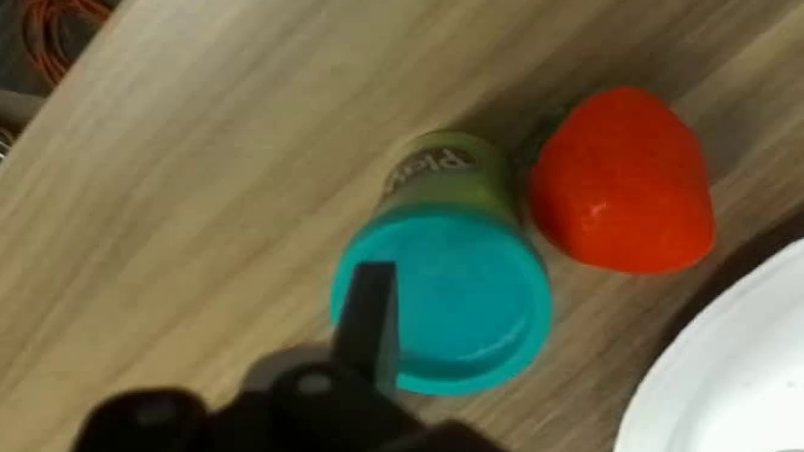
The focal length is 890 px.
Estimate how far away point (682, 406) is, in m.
0.258
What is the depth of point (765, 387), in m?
0.278
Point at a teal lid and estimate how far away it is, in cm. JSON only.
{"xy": [473, 290], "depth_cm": 20.4}
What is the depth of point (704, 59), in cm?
22.8
